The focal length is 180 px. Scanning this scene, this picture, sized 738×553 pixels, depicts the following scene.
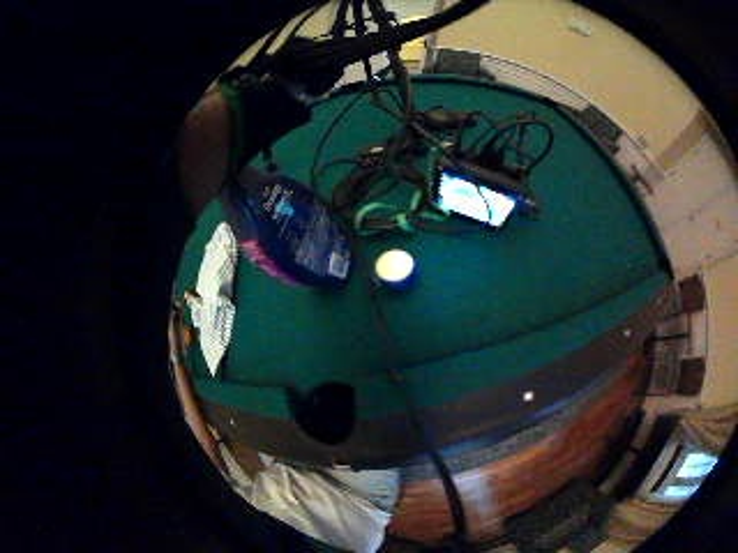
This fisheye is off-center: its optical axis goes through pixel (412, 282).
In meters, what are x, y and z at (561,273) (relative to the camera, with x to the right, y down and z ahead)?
(0.278, -0.018, 0.262)

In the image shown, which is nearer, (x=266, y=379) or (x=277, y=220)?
(x=277, y=220)

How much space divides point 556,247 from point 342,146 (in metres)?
0.582

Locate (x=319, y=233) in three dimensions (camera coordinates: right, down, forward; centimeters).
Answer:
(-10.9, -5.7, 18.5)

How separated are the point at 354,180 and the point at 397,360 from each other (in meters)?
0.343

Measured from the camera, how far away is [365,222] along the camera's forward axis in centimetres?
27.0

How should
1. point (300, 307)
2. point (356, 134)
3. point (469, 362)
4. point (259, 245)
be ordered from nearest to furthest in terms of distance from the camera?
point (259, 245), point (469, 362), point (300, 307), point (356, 134)

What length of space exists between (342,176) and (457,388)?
1.525 ft

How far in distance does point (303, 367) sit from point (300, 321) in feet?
0.259

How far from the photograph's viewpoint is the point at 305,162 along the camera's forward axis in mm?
373

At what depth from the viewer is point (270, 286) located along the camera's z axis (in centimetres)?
28.1

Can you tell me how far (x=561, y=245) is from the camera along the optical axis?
10.81 inches

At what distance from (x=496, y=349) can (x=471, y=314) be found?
0.064 metres

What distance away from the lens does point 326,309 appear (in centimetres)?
26.6

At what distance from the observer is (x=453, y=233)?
0.290 meters

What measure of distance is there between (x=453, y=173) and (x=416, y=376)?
0.869 ft

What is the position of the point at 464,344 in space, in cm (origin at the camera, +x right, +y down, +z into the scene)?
(7.6, 9.1, 24.3)

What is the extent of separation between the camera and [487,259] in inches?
10.87

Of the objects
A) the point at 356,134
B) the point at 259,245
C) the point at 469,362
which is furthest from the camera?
the point at 356,134

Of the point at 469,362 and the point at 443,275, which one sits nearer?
the point at 469,362

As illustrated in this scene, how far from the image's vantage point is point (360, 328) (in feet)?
0.840

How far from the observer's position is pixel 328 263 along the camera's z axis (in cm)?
21.0

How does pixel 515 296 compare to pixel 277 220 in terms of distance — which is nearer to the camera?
pixel 277 220
